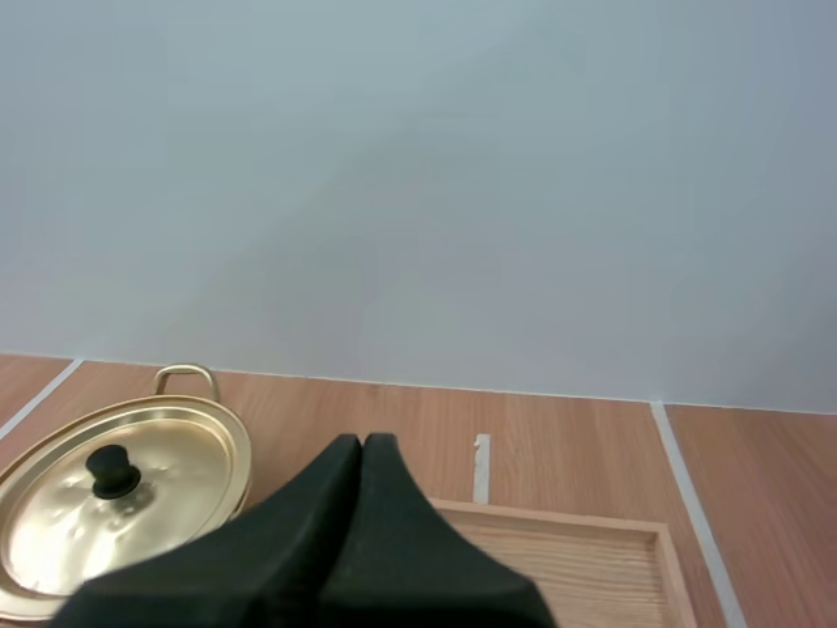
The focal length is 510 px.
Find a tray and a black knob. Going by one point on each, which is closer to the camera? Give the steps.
Tray: pixel (564, 520), depth ≈ 35.5 cm
Black knob: pixel (114, 470), depth ≈ 30.8 cm
Depths: 30.8 < 35.5
Closer to the camera: black knob
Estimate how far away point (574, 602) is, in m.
0.323
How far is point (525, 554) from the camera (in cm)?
35.1
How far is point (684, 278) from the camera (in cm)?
40.5
